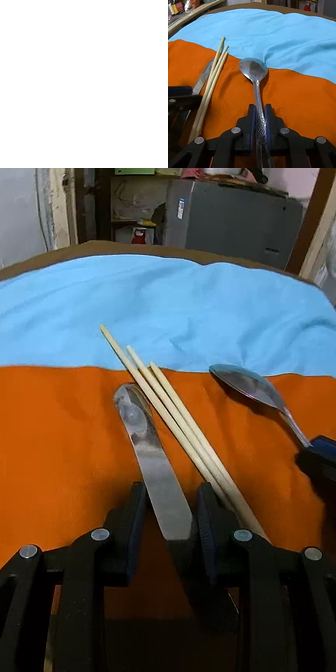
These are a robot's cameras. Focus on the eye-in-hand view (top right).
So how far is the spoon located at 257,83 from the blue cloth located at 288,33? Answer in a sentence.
The distance is about 11.2 cm.

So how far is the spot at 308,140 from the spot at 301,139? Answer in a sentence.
The distance is about 0.6 cm.

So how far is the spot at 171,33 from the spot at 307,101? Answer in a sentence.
The distance is about 61.4 cm.

